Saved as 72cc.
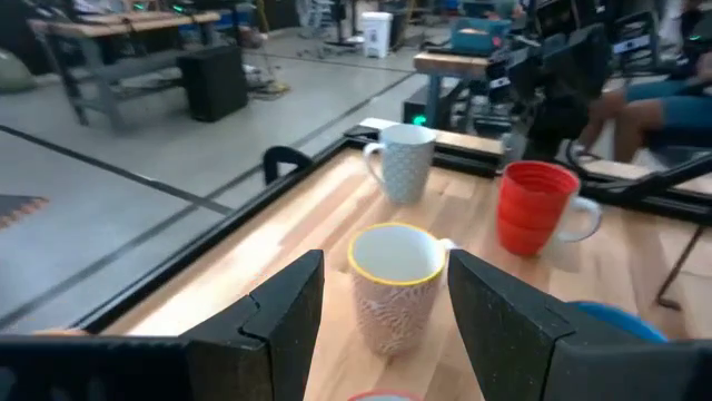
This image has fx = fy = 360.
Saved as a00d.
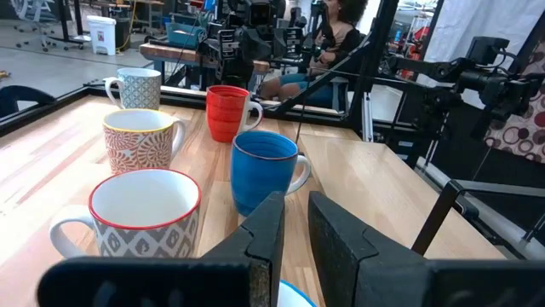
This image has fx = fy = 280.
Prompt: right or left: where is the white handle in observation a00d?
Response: left

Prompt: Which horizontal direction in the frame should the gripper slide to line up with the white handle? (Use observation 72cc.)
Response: right

